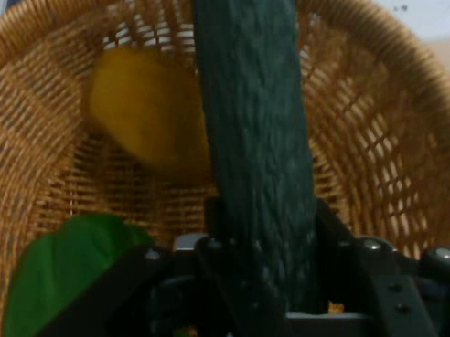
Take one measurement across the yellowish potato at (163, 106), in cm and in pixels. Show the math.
Actual size ≈ 5.0 cm
Opposite edges: (130, 152), (191, 69)
Apparent size = √((191 - 130)² + (152 - 69)²) = 103 px
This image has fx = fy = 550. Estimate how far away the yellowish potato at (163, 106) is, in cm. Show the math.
Distance = focal length × actual size / apparent size = 550 × 5.0 / 103 = 26.7 cm
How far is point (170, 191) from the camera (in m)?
0.303
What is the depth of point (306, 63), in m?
0.271
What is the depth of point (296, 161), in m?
0.147
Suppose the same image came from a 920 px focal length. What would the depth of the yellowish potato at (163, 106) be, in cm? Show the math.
Distance = focal length × actual size / apparent size = 920 × 5.0 / 103 = 44.7 cm
